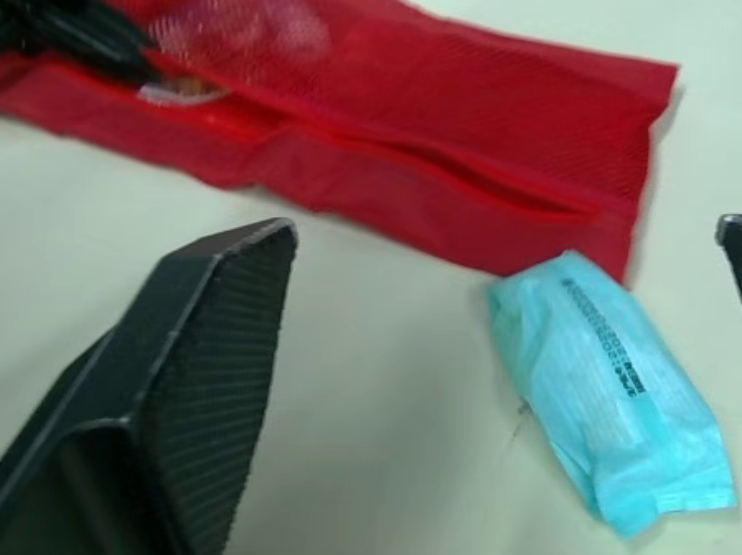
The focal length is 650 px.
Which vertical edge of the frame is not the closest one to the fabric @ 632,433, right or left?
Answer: left
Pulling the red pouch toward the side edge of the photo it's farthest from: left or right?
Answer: left
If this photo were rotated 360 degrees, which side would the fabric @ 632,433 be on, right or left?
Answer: right
